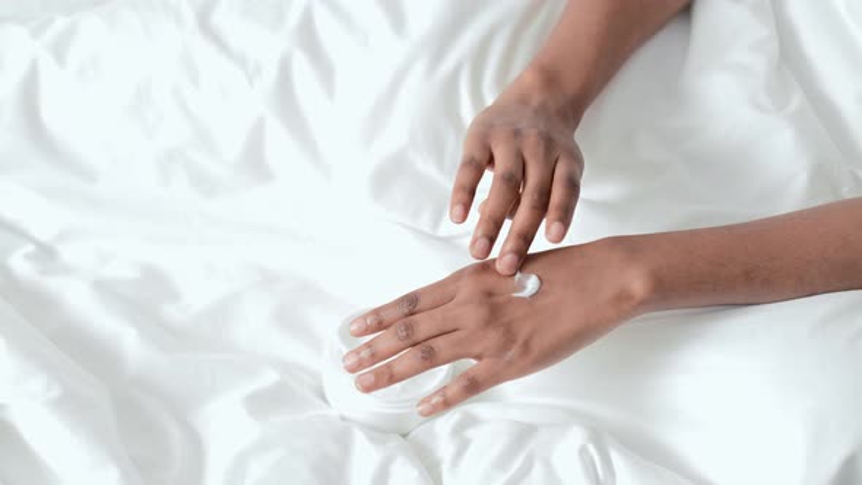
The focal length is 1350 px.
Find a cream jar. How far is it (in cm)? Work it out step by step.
Position in the image: (380, 401)
Opposite edges: (325, 367), (425, 418)
Size in the image = √((425 - 325)² + (418 - 367)²) = 112 px
Actual size ≈ 6.8 cm
Distance = focal length · actual size / size in the image = 1350 · 6.8 / 112 = 82.0 cm
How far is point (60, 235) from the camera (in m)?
0.910
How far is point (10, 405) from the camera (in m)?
0.766
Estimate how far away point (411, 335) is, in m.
0.806
